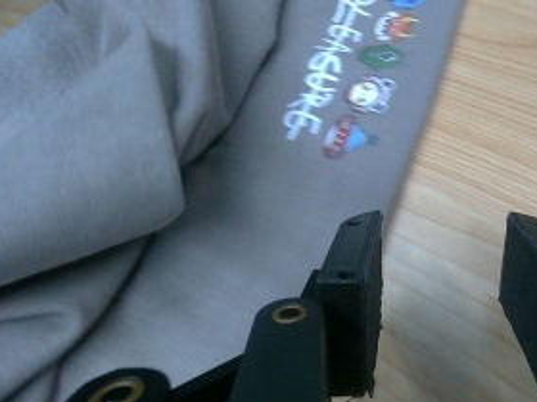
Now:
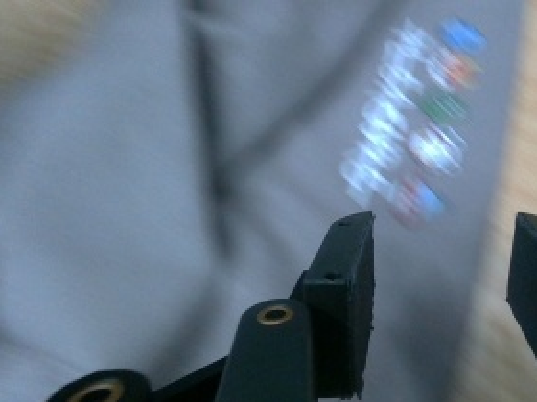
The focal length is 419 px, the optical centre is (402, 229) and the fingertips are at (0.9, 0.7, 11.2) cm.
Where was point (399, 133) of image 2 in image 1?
[339, 79]
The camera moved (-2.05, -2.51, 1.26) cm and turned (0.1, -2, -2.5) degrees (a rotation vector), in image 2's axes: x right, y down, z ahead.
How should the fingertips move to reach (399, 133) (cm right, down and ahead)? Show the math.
Same point in image 1: (339, 79)
Lens distortion: small
Without the rotation = (339, 79) rotated by (-0.1, 2, 2.5) degrees = (360, 78)
Parallax in y = 78 − 133 = -55 px
Pixels from centre = 78 − 229 = -151 px
Depth = (focal length × move down − pixels from centre × move ahead) ÷ parallax = (419 × (-2.51) − (-151) × 1.26) ÷ (-55) = (-1051.69 − (-190.26)) ÷ (-55) = -861.43 ÷ (-55) = 15.7 cm
Right of the camera = (x − centre x) × depth ÷ focal length = (399 − 402) × 15.7 ÷ 419 = -0.1 cm
Down from the camera = (y − centre y) × depth ÷ focal length = (133 − 229) × 15.7 ÷ 419 = -3.6 cm
From the fingertips = (right, down, depth) − fingertips = (-0.1, -3.6, 15.7) − (0.9, 0.7, 11.2) = (-1.0, -4.3, 4.5) cm
Between the fingers? no
